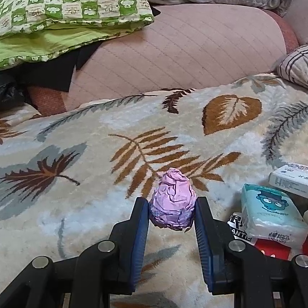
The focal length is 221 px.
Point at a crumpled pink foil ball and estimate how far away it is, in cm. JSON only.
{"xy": [172, 205], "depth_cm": 10.8}
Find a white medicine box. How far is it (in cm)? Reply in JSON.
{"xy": [302, 184], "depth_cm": 18.8}
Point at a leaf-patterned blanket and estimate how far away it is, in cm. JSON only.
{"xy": [29, 195], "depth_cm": 22.4}
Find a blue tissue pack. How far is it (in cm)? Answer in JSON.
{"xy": [272, 213], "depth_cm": 15.9}
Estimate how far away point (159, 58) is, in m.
0.468
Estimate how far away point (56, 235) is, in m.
0.181
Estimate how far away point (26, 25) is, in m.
0.321
